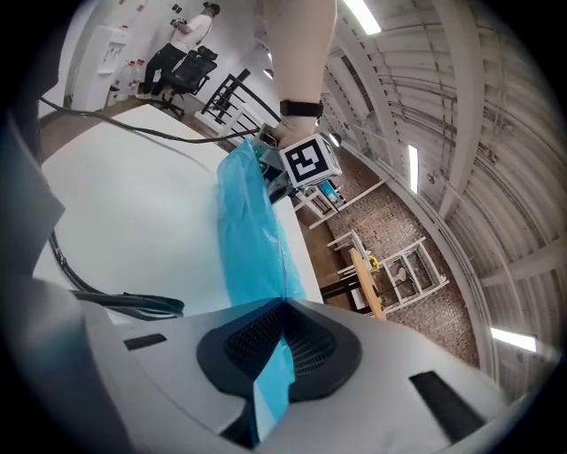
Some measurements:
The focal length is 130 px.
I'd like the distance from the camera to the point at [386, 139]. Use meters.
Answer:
2.25 metres
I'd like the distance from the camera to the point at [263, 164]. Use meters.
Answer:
0.23 metres
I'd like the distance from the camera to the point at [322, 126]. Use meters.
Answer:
5.55 metres
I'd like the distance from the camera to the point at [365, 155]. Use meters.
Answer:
4.23 metres
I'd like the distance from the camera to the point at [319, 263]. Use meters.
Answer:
2.38 metres
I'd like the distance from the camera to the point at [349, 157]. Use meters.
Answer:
4.73 metres
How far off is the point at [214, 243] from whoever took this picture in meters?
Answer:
0.20 metres
